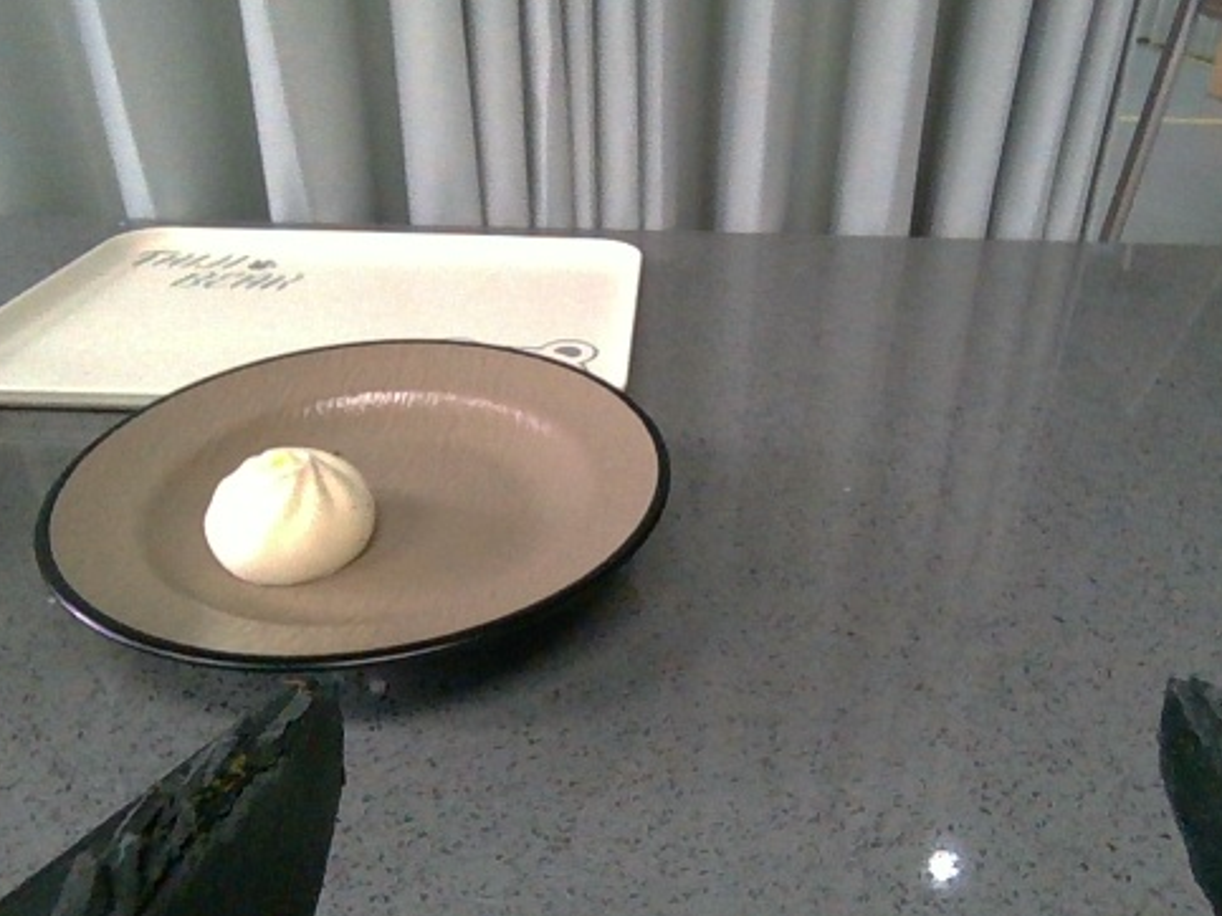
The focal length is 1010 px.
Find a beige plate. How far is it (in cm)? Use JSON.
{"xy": [514, 474], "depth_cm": 42.2}
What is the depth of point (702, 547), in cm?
42.4
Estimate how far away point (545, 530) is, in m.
0.382
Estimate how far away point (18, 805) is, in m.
0.298
